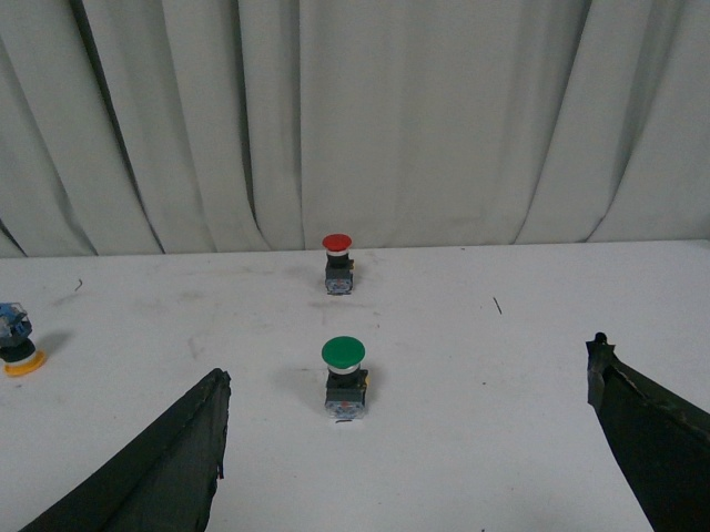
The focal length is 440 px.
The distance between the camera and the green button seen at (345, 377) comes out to 39.0 cm.
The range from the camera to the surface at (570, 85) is 54.8 cm.
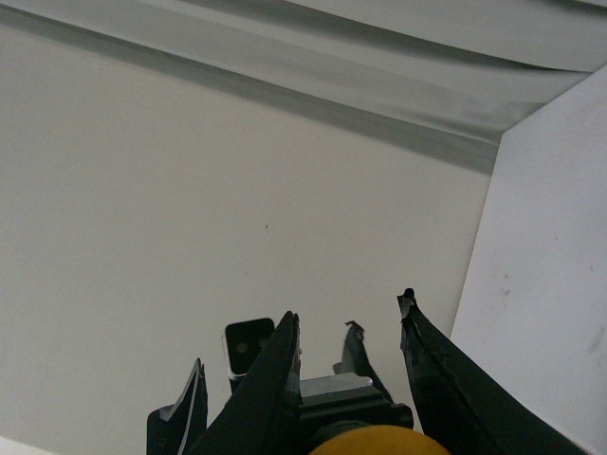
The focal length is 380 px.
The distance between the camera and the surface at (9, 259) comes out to 78.2 cm.
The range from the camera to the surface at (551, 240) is 54.0 cm.
